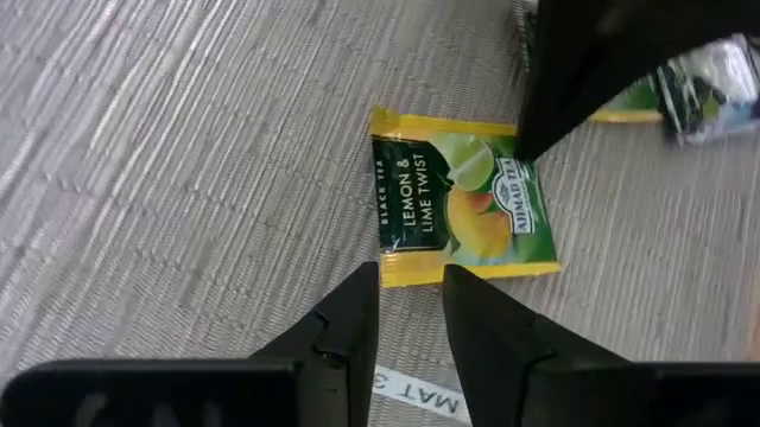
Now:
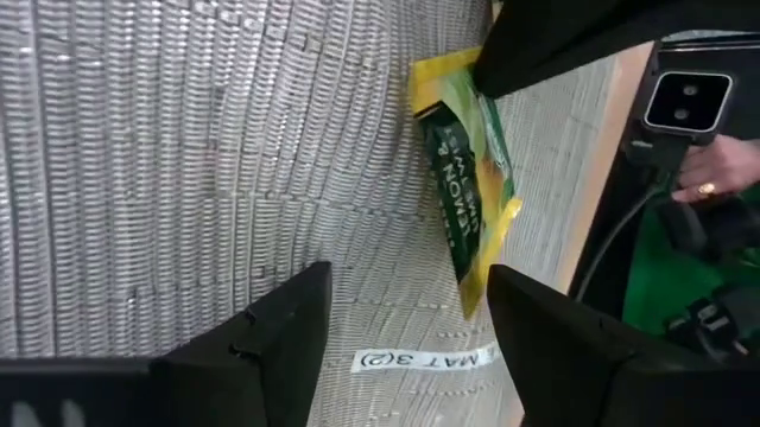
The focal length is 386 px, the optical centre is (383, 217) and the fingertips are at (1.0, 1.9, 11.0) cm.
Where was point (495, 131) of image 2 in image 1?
[527, 191]
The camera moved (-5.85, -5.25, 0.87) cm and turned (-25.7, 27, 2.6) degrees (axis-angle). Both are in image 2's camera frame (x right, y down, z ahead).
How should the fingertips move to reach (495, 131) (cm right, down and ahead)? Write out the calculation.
Same point in image 1: (527, 191)
Lens distortion: small
With the camera's turn undone = (527, 191) rotated by (25.7, -27, -2.6) degrees = (337, 0)
Parallax in x = 337 − 495 = -158 px
Pixels from centre = 337 − 383 = -46 px
Depth = (focal length × move right − pixels from centre × move ahead) ÷ parallax = (386 × (-5.85) − (-46) × 0.87) ÷ (-158) = (-2258.1 − (-40.02)) ÷ (-158) = -2218.08 ÷ (-158) = 14.0 cm
Right of the camera = (x − centre x) × depth ÷ focal length = (495 − 383) × 14.0 ÷ 386 = 4.1 cm
Down from the camera = (y − centre y) × depth ÷ focal length = (131 − 217) × 14.0 ÷ 386 = -3.1 cm
Offset = (right, down, depth) − fingertips = (4.1, -3.1, 14.0) − (1.0, 1.9, 11.0) = (3.1, -5.0, 3.0) cm
If I closed now, would that point be between the fingertips? no
